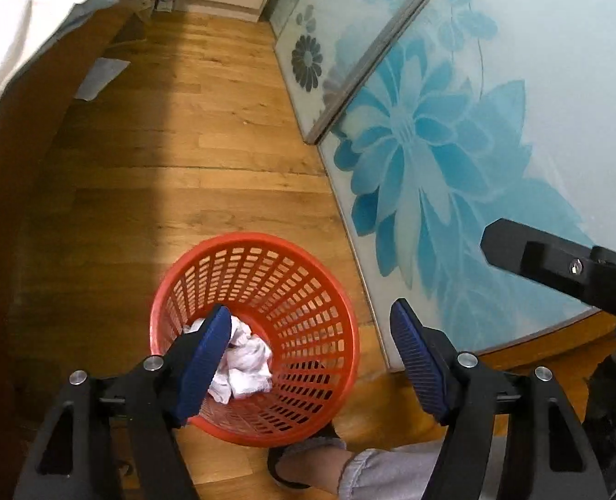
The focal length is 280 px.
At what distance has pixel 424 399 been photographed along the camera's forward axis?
77mm

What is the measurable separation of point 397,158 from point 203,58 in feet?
2.880

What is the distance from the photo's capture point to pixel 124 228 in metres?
0.528

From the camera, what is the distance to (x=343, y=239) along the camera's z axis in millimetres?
801

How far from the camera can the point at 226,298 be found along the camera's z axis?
20.83 inches

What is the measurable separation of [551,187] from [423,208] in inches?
11.33

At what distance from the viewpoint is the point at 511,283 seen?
0.406m

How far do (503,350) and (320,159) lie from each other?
766 millimetres

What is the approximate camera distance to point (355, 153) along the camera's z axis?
756 millimetres

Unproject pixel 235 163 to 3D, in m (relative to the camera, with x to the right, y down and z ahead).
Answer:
(-0.200, -0.237, 0.742)

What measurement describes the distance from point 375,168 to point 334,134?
227 millimetres

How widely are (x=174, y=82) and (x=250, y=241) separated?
2.563 feet

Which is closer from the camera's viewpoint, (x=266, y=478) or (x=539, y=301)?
(x=539, y=301)

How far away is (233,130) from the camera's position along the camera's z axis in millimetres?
790

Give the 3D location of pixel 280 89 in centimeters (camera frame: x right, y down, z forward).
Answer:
(-11.1, -63.9, 100.0)

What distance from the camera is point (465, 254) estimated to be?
0.492 meters

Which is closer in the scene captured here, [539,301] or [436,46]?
[539,301]

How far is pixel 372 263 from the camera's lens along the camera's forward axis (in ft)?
2.392

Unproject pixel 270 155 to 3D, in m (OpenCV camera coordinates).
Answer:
(-0.113, -0.284, 0.815)

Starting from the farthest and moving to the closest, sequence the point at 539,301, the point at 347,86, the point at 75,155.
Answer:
the point at 347,86, the point at 75,155, the point at 539,301

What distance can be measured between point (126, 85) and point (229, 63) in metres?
0.448

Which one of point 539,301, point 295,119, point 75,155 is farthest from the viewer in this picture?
point 295,119

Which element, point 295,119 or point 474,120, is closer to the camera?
point 474,120
